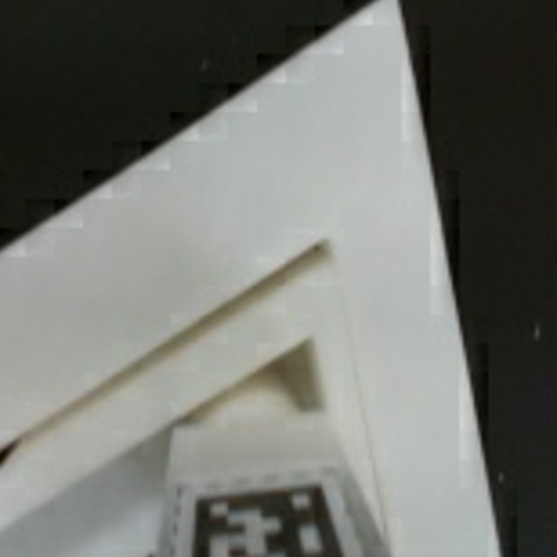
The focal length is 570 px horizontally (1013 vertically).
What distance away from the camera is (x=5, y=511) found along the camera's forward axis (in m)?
0.11

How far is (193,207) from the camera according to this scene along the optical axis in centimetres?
11.0

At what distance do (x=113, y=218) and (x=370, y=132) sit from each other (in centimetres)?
5.1

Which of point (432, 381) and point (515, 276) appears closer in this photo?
point (432, 381)

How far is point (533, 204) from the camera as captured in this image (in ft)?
0.47

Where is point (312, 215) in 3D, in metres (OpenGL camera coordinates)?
(0.007, 0.007, -0.113)

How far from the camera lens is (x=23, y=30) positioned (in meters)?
0.13

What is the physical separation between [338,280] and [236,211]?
0.070 feet

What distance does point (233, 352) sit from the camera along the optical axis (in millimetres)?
112

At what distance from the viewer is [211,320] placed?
114mm

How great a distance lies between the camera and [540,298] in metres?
0.15

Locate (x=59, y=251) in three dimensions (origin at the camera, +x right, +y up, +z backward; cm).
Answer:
(-4.3, 0.3, -10.8)

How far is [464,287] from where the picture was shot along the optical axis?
144mm

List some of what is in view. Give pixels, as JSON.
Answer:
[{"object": "leg", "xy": [265, 544]}]

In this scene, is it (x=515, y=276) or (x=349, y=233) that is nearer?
(x=349, y=233)
